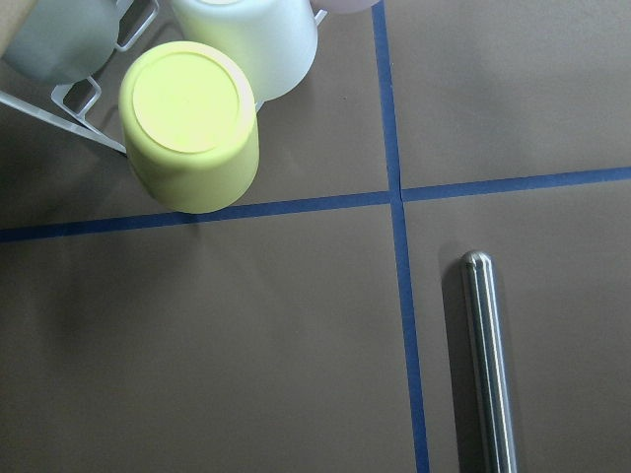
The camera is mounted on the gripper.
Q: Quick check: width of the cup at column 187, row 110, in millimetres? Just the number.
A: 55
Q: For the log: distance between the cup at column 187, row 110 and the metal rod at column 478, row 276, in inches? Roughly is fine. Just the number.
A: 9
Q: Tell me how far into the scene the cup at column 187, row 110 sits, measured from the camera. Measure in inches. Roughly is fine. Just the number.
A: 8
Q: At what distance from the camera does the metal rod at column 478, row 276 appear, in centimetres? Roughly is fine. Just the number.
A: 33
